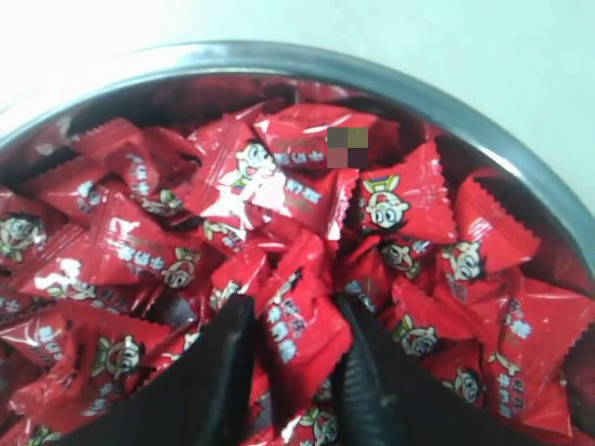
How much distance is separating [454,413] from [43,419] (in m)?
0.125

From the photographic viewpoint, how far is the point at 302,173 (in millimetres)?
131

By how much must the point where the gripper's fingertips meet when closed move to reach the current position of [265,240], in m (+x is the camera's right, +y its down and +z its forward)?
(-0.009, -0.021, 0.016)

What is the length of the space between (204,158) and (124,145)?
0.075 feet

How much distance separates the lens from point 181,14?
0.517 ft

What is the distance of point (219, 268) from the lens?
153mm

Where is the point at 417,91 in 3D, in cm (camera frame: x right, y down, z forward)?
(3.1, -2.9, 11.8)

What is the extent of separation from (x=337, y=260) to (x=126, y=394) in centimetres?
7.6

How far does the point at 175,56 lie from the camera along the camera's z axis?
0.122 meters

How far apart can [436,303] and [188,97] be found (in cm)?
9.7

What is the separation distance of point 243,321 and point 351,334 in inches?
0.92

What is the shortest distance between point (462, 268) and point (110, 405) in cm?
11.1

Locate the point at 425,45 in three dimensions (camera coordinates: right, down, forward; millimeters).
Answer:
(43, -52, 153)

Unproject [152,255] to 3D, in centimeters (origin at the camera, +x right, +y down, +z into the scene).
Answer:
(-4.5, 1.6, 14.3)

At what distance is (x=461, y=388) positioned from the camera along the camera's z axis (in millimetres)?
141

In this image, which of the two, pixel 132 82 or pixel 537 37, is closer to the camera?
pixel 132 82

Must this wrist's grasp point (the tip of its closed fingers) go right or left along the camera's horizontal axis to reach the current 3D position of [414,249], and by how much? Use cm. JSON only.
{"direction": "right", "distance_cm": 3.7}

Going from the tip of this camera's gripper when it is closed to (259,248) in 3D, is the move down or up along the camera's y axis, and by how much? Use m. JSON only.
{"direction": "up", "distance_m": 0.018}

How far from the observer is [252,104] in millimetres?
137

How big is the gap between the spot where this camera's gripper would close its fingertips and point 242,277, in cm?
2.6

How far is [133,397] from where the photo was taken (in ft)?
0.232

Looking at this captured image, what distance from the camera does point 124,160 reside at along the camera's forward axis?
13.6cm

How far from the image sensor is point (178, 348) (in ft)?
0.457

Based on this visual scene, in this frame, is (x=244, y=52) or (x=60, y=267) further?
(x=60, y=267)

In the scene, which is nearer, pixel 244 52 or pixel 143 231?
pixel 244 52
